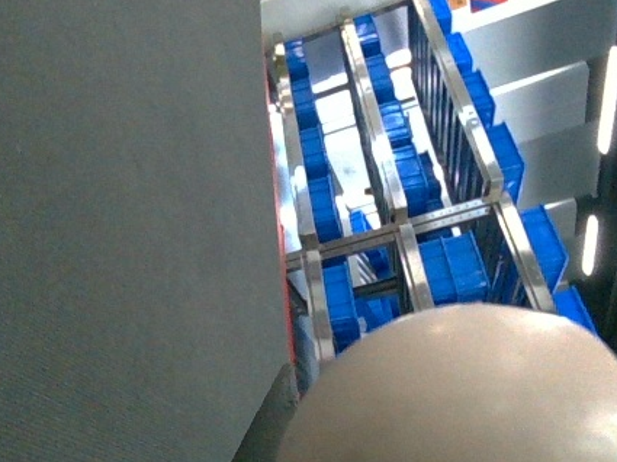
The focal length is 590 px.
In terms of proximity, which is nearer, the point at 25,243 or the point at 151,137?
the point at 25,243

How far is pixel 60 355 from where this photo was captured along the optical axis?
29.4 cm

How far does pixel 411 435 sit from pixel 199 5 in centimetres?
76.3

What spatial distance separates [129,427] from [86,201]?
0.459ft

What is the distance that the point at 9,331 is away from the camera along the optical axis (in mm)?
264

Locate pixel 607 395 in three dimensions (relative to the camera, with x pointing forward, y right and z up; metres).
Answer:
(0.089, 0.045, -0.025)

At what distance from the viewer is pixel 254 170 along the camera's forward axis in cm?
78.9

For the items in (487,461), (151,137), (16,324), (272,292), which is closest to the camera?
(487,461)

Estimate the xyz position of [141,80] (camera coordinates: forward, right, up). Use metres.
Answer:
(0.507, -0.145, 0.131)

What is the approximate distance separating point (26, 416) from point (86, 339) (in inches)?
2.55

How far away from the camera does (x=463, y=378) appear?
0.298ft

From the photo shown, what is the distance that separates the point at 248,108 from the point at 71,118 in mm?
495

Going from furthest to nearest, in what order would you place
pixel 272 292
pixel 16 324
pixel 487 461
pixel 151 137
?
1. pixel 272 292
2. pixel 151 137
3. pixel 16 324
4. pixel 487 461

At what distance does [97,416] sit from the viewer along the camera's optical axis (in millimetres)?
311

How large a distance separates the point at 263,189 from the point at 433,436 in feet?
2.385

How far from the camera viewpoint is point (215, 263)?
55.3 centimetres

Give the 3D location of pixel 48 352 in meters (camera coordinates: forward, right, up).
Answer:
(0.286, -0.129, -0.060)

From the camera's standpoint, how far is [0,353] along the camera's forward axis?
0.838 feet

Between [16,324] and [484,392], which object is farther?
[16,324]

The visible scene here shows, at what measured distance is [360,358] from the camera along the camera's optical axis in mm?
103

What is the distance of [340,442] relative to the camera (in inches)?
3.64
